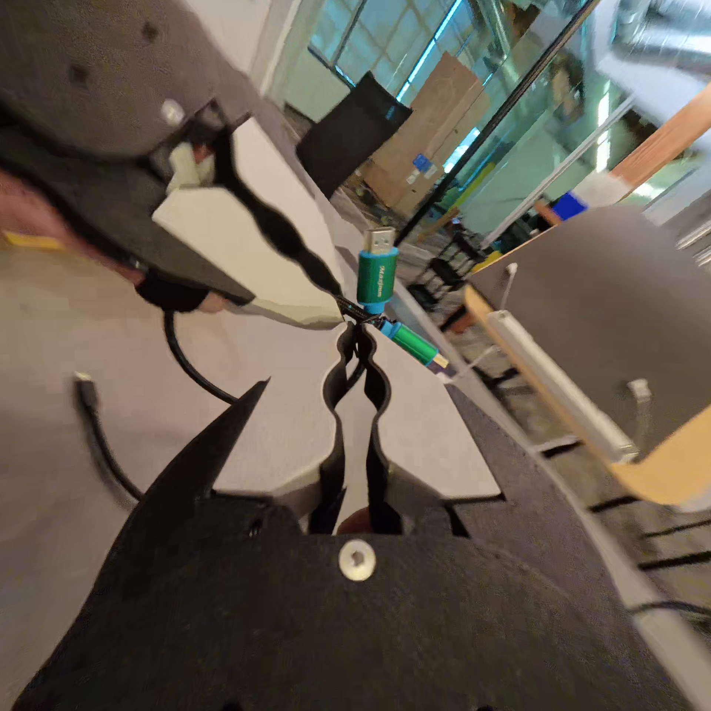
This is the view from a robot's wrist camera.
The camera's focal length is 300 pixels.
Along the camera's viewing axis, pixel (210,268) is 10 centimetres out.
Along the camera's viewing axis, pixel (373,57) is 462 centimetres out.
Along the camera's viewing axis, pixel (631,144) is 329 centimetres out.
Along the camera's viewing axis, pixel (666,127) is 190 centimetres out.
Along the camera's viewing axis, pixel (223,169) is 12 centimetres out.
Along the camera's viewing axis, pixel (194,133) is 11 centimetres out.
